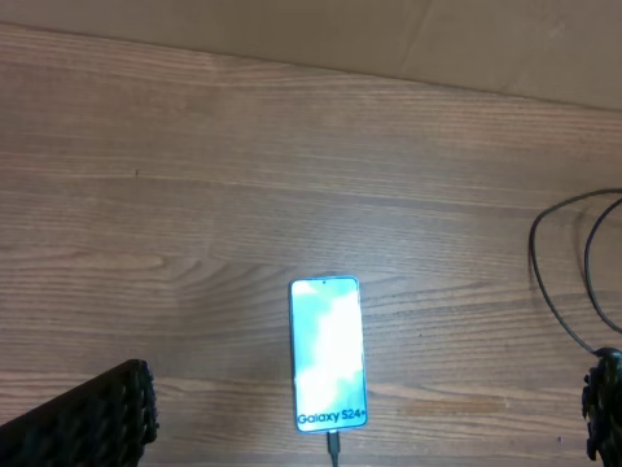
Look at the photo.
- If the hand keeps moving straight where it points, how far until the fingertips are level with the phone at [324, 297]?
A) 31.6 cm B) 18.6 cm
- A
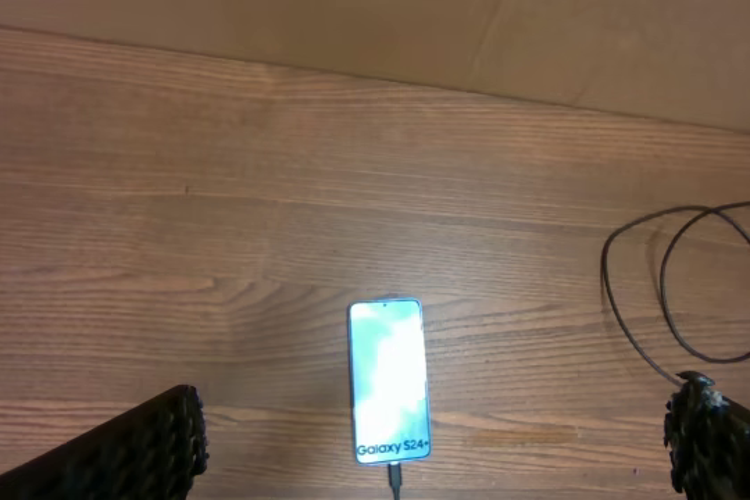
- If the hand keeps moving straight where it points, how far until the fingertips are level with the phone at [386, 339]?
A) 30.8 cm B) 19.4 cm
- A
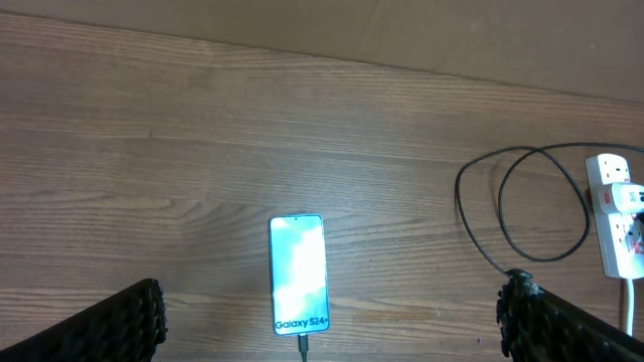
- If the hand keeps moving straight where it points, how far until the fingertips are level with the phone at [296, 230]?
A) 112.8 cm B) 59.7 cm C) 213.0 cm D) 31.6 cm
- D
